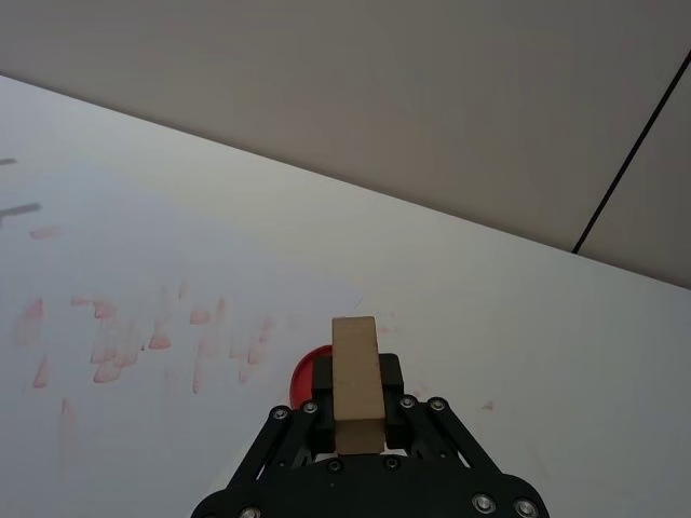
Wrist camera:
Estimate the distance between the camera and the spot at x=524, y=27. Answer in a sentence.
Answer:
From the lens, the spot at x=524, y=27 is about 34.1 centimeters away.
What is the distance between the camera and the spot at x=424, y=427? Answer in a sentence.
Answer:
Seen from the camera, the spot at x=424, y=427 lies at a depth of 13.3 centimeters.
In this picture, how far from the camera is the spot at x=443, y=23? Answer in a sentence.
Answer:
The camera is separated from the spot at x=443, y=23 by 35.7 centimeters.
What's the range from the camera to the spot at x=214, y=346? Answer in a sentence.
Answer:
Judging by eye, the spot at x=214, y=346 is 26.3 centimeters from the camera.
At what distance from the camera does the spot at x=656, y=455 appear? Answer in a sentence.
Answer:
The distance between the camera and the spot at x=656, y=455 comes out to 26.1 centimeters.
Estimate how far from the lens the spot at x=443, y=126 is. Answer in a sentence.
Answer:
The photo places the spot at x=443, y=126 at a depth of 40.5 centimeters.
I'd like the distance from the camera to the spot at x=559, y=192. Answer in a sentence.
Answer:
The depth of the spot at x=559, y=192 is 40.6 centimeters.
